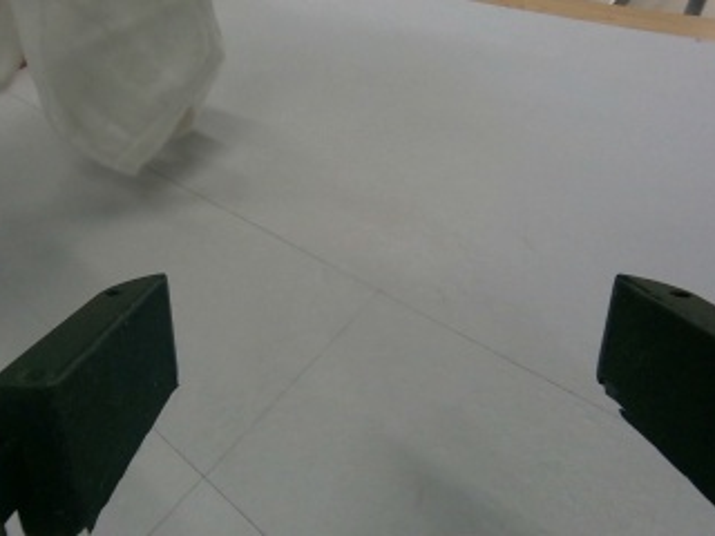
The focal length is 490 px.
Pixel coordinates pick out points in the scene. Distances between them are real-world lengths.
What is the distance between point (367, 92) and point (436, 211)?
120 mm

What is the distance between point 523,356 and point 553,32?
279 mm

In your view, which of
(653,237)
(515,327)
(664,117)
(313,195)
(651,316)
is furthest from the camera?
(664,117)

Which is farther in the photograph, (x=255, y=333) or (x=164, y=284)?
(x=255, y=333)

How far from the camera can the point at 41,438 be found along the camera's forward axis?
0.060 m

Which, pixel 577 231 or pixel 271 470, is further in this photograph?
pixel 577 231

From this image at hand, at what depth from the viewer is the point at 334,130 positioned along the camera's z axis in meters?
0.281

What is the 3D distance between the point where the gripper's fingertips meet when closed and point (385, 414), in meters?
0.063

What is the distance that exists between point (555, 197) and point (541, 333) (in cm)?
8.0

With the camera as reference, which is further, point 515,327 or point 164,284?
point 515,327

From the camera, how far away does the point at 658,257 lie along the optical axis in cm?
20.0

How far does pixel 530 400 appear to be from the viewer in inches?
6.35

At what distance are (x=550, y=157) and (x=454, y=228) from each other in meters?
0.074

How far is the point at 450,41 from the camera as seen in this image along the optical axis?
35.2 centimetres

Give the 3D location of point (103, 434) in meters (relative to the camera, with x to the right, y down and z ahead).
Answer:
(-0.037, 0.024, 0.069)

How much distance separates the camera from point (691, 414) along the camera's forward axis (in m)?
0.074

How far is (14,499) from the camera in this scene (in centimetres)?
6.1

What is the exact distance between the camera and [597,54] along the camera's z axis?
1.058ft

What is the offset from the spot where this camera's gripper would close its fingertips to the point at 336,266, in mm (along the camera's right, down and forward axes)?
(-14, -9, 96)

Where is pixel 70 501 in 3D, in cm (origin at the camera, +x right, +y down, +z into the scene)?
(-3.8, 3.1, 6.3)

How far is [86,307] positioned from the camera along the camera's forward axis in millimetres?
79

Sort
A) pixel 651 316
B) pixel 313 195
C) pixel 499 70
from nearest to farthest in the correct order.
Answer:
pixel 651 316 < pixel 313 195 < pixel 499 70

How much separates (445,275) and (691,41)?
0.888ft

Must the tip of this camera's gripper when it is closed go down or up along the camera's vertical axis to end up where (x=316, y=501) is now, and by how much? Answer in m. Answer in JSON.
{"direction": "down", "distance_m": 0.061}

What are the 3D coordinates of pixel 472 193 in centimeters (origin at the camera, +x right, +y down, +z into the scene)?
(5.5, -3.6, 23.6)

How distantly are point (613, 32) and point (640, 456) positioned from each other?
0.311m

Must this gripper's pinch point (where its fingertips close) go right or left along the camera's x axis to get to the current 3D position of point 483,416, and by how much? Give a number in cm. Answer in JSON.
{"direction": "right", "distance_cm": 3.6}
